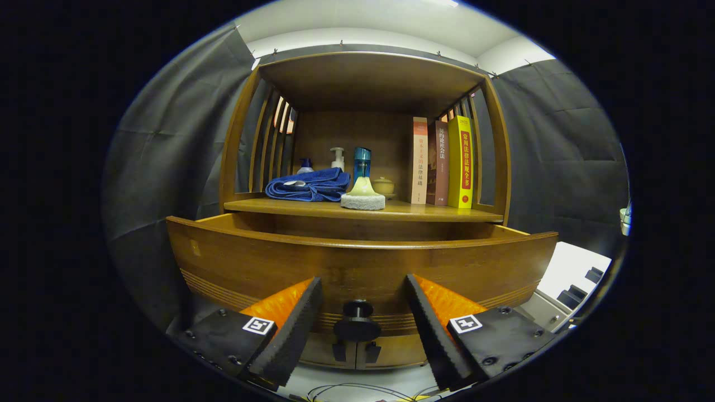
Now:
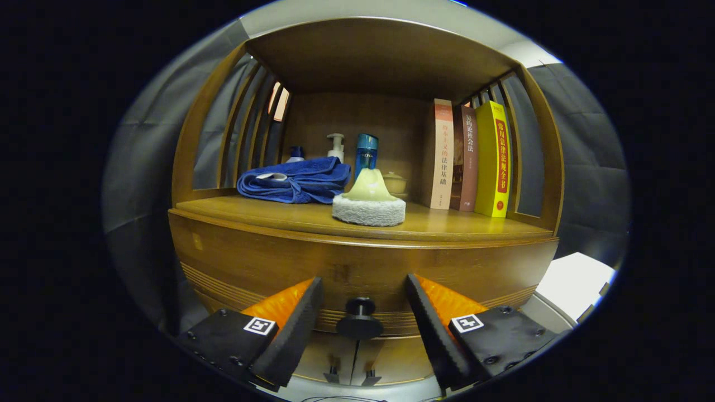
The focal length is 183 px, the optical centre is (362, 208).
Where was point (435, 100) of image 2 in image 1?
[414, 118]
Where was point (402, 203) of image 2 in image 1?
[382, 197]
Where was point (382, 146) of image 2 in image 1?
[374, 156]
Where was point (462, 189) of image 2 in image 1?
[436, 188]
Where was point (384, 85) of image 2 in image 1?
[374, 104]
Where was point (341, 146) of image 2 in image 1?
[341, 157]
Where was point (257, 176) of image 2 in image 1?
[284, 183]
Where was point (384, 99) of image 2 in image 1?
[375, 116]
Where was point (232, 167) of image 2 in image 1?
[259, 176]
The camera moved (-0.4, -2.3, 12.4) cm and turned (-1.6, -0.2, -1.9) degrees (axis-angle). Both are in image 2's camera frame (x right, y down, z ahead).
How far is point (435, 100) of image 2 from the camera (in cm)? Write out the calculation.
Same point in image 1: (414, 118)
Lens distortion: too large to triangulate
Estimated depth ≈ 31.2 cm
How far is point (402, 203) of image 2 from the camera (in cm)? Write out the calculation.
Same point in image 1: (382, 197)
Lens distortion: small
Corrected for the turn = (382, 197) rotated by (1.6, 0.2, 1.9) degrees = (383, 193)
Shift in x = 383 − 402 = -19 px
Pixels from centre = 383 − 362 = 21 px
Depth = (focal length × move right − pixels from centre × move ahead) ÷ shift = (183 × (-0.4) − 21 × 12.4) ÷ (-19) = (-73.2 − 260.4) ÷ (-19) = -333.6 ÷ (-19) = 17.6 cm
